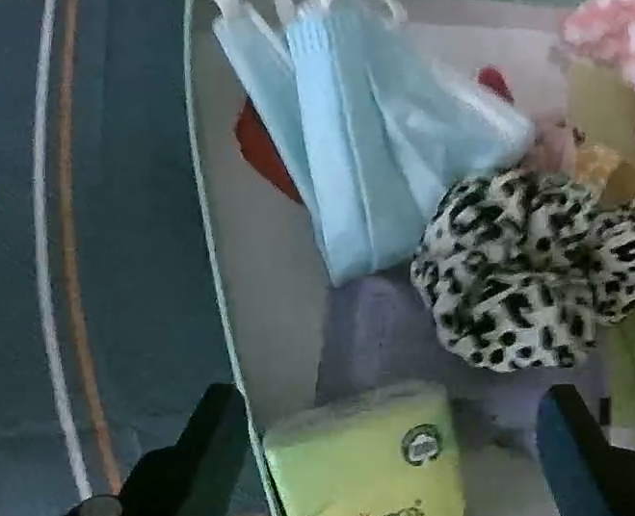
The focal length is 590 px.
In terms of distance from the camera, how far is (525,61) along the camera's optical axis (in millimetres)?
244

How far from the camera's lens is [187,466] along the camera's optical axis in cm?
8.7

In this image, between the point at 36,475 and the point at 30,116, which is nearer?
the point at 36,475

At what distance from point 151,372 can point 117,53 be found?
0.115m

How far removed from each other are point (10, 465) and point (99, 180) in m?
0.094

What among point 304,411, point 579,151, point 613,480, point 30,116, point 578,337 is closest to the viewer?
point 613,480

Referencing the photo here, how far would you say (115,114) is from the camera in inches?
7.60

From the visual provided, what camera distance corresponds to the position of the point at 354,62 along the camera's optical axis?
0.158 meters

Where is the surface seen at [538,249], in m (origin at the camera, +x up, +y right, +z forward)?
(0.002, 0.062, 0.160)

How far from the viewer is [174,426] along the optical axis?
166 millimetres

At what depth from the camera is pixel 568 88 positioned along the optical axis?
24.6 centimetres

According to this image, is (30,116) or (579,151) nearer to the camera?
(30,116)

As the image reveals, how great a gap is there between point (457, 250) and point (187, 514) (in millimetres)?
105

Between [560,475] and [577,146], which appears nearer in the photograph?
[560,475]

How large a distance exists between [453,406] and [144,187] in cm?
11.8

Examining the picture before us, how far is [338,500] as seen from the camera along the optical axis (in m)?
0.136

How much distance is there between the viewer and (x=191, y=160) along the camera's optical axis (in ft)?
0.638

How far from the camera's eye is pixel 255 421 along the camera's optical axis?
16.9cm

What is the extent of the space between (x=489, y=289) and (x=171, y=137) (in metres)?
0.118

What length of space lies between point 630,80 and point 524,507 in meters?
0.178

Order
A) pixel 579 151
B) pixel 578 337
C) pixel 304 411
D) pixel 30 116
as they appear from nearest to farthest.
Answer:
pixel 578 337 → pixel 304 411 → pixel 30 116 → pixel 579 151

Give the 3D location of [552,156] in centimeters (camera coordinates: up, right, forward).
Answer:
(3.6, 8.3, 19.5)

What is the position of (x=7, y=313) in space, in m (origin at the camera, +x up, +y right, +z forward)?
(-0.017, -0.096, 0.164)
